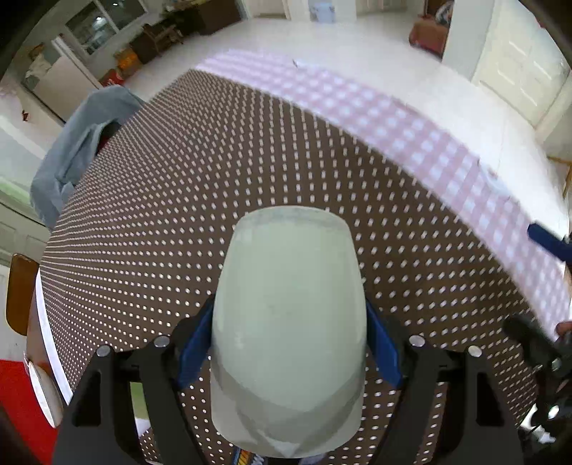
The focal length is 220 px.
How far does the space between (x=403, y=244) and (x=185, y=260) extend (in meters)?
0.191

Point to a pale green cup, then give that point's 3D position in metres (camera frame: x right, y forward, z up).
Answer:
(289, 322), at (0.001, 0.068, -0.027)

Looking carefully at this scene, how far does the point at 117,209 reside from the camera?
233 mm

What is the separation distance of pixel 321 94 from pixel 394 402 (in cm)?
32.4

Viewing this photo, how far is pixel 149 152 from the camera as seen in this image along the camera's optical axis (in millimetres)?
250

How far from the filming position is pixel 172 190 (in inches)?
8.57

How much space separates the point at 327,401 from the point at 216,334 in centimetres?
4.9

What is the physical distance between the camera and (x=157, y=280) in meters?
0.189

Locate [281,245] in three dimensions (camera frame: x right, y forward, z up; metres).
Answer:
(-0.002, 0.079, -0.002)

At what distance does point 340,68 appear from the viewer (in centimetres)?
23.9

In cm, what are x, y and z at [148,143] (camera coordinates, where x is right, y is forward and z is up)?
(-20.9, 25.9, 14.5)

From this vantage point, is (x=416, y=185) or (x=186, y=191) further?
(x=186, y=191)

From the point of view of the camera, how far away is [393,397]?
0.126m

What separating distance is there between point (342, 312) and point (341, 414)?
0.041 meters

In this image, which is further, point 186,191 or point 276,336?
point 186,191

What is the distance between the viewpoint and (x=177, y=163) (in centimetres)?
22.9

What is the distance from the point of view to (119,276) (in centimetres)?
20.1

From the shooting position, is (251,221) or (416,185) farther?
(416,185)
